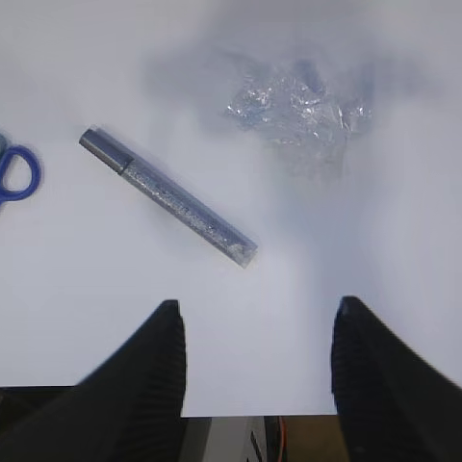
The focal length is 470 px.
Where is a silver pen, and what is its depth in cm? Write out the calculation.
Pixel: (127, 164)
Edge pixels: (84, 132), (252, 257)
Size in the image = √((252 − 84)² + (257 − 132)²) = 209 px
Physical size ≈ 13.0 cm
Distance from the camera = focal length × physical size / size in the image = 470 × 13.0 / 209 = 29.2 cm
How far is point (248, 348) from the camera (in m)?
0.32
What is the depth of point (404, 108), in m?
0.29
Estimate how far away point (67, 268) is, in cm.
31.6
